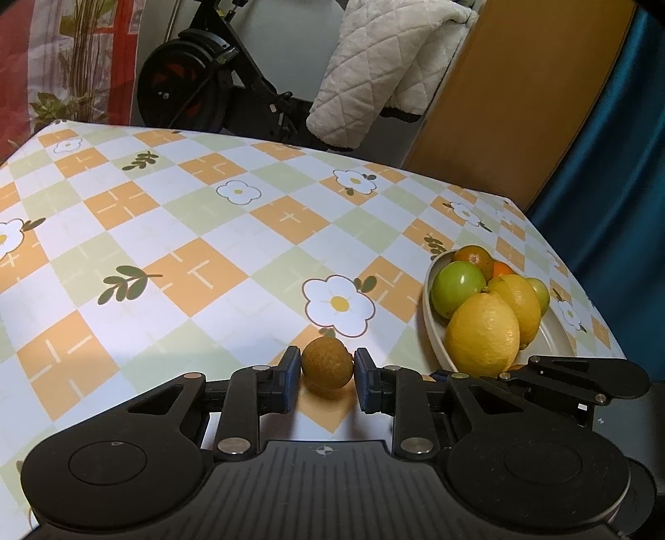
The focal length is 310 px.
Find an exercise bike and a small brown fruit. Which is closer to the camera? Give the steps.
Exercise bike: at (200, 92), depth ≈ 89.6 cm
Small brown fruit: at (327, 366), depth ≈ 14.5 cm
Depths: 14.5 < 89.6
Answer: small brown fruit
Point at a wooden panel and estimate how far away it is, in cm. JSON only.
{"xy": [511, 104], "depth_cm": 47.3}
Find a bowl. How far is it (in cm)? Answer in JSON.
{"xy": [432, 332], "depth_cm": 20.0}
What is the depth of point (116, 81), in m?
0.611
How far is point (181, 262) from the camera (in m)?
0.204
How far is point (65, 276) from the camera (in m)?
0.158
